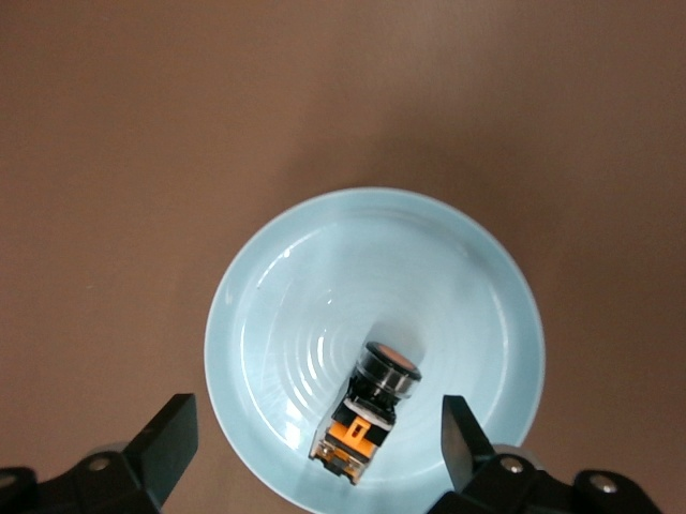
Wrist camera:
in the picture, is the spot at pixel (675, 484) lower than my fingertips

Yes

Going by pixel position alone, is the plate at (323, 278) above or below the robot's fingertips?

Above

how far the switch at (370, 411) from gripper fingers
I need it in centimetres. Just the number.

5.5

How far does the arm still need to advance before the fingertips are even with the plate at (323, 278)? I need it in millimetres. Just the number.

79

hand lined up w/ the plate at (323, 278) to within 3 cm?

No

